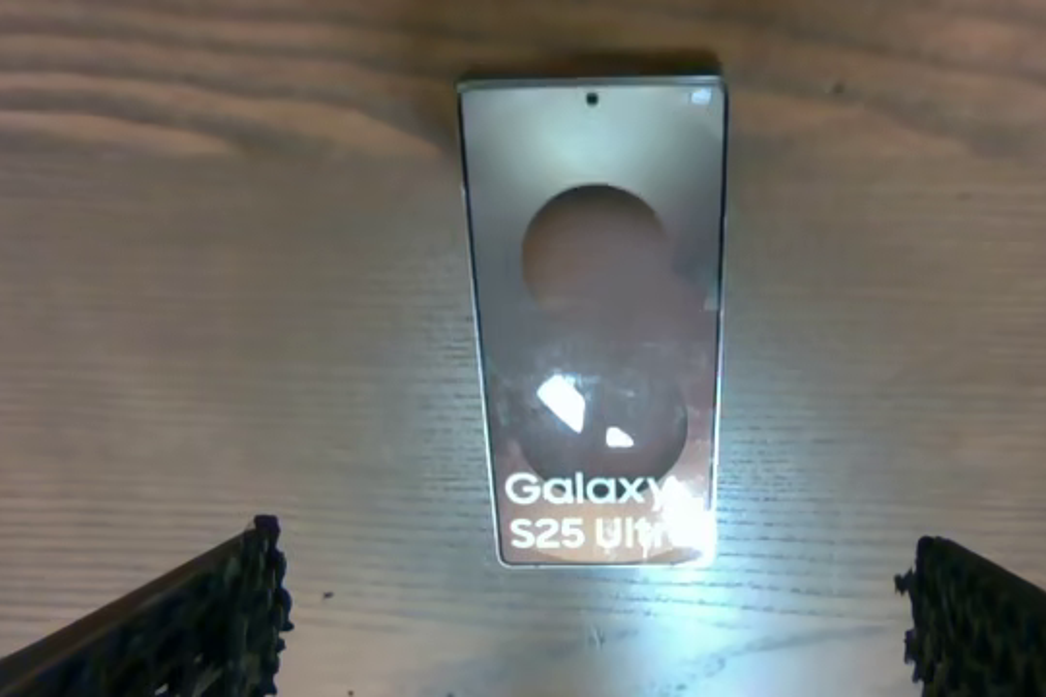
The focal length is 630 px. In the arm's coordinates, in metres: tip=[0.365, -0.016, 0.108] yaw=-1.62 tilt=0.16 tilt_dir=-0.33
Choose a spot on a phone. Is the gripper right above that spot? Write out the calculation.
Phone: pixel (593, 320)
Going straight down, the gripper lands at: (596, 351)
Offset right in the picture: about -0.001 m
Offset up in the picture: about 0.010 m
Picture right, in the arm's axes = (cos(yaw), sin(yaw)) = (cos(-1.62), sin(-1.62)) = (-0.049, -0.999)
Picture up, in the arm's axes = (-sin(yaw), cos(yaw)) = (0.999, -0.049)
Move = offset right * picture right + offset up * picture up = -0.001 * (-0.049, -0.999) + 0.010 * (0.999, -0.049) = (0.010, 0.001) m
Goal = tip + move = (0.365, -0.016) + (0.010, 0.001) = (0.375, -0.015) m
Distance to move = sqrt(0.010^2 + 0.001^2) = 0.010 m
Lined up (within 0.02 m)? 0.010 < 0.02, so yes
